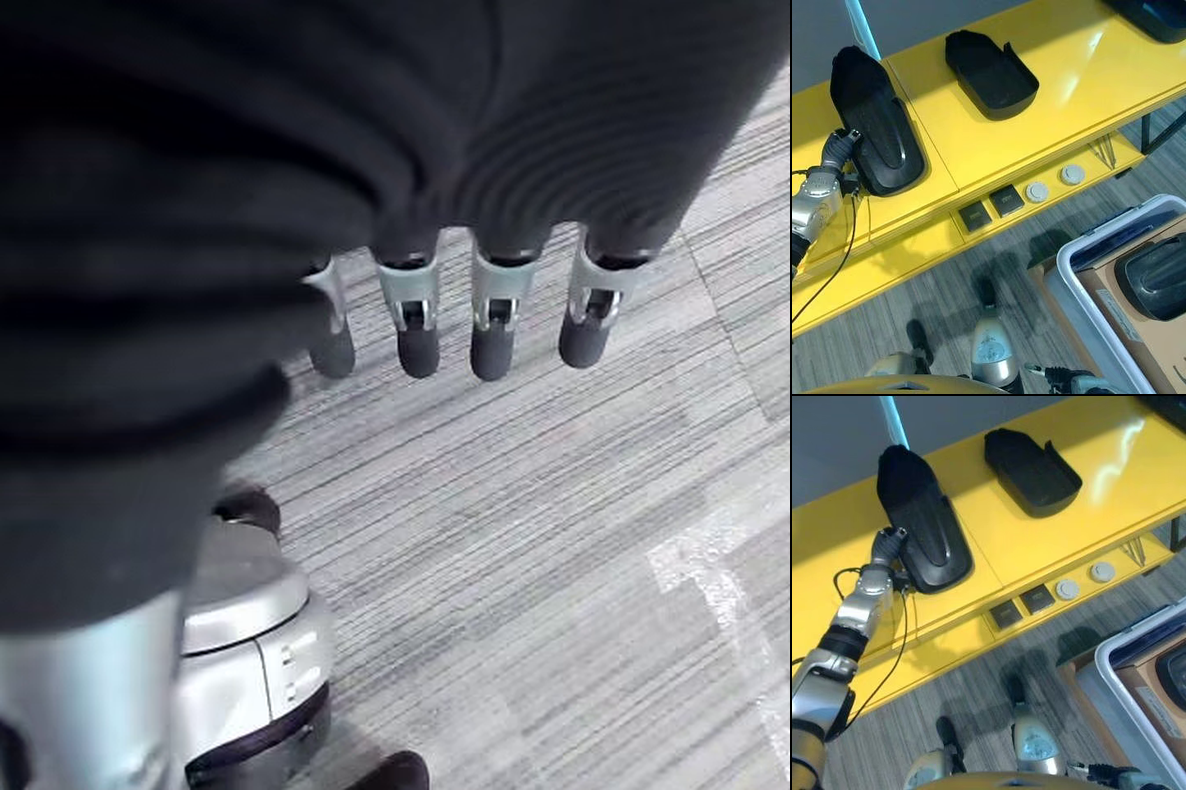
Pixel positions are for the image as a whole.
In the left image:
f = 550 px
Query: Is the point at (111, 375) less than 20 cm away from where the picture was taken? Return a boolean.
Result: True
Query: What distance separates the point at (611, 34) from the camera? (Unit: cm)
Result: 6.3 cm.
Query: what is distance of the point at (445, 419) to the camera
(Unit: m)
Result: 0.576 m.
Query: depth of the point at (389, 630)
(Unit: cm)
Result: 54.9 cm.
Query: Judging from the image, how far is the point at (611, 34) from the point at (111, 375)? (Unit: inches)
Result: 3.8 in.
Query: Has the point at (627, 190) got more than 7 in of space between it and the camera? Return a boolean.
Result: False
